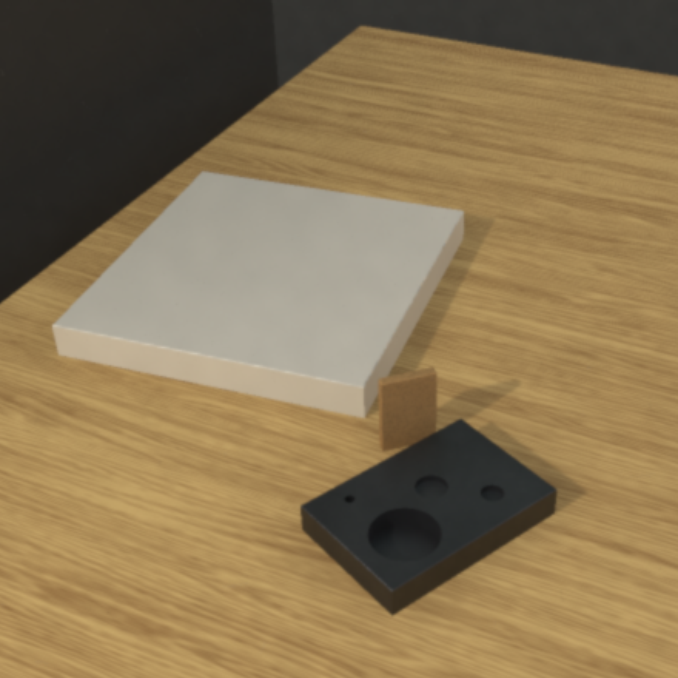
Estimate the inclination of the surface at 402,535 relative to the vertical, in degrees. 90
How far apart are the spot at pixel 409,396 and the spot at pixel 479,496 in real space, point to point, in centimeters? 8
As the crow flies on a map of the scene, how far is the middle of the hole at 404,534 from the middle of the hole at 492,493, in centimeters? 6
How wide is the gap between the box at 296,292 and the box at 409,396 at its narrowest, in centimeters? 3
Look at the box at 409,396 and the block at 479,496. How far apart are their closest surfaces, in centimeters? 1
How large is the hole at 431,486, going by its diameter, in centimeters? 2
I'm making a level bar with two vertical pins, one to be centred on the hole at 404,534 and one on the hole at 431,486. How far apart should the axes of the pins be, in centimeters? 4
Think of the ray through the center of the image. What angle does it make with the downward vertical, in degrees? 54
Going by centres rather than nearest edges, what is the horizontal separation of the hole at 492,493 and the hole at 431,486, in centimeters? 4
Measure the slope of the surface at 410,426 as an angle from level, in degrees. 90
